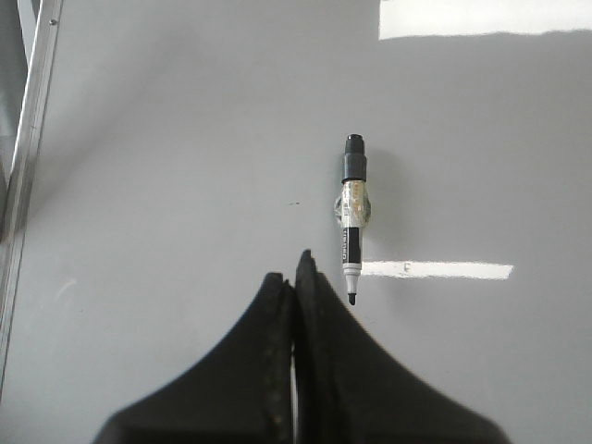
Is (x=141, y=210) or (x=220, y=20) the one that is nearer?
(x=141, y=210)

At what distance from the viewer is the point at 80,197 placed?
1.284 feet

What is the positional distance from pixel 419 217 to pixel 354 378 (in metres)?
0.32

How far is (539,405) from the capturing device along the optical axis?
34.5 centimetres

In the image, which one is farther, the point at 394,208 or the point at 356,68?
the point at 356,68

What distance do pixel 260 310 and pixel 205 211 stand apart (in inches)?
11.53

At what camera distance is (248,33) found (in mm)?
418

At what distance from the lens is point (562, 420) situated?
343 mm

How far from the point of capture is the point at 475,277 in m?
0.37

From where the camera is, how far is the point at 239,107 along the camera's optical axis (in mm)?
404

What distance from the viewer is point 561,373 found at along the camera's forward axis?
13.75 inches

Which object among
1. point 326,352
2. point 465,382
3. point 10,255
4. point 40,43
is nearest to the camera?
point 326,352

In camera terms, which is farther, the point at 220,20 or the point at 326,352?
the point at 220,20

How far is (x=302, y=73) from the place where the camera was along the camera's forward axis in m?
0.41

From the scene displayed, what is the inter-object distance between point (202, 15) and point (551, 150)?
0.33 m

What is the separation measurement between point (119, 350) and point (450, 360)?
26.2 centimetres

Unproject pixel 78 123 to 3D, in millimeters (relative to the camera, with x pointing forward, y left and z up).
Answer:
(404, 193, 69)

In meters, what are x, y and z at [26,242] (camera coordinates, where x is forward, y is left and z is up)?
(0.385, 0.227, -0.035)

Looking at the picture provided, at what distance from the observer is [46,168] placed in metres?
0.40

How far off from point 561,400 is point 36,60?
0.52 m

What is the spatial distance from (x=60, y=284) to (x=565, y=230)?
41.6 cm

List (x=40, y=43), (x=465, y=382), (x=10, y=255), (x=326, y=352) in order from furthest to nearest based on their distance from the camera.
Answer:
(x=40, y=43)
(x=10, y=255)
(x=465, y=382)
(x=326, y=352)

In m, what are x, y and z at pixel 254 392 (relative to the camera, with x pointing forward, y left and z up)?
(0.065, 0.006, -0.027)
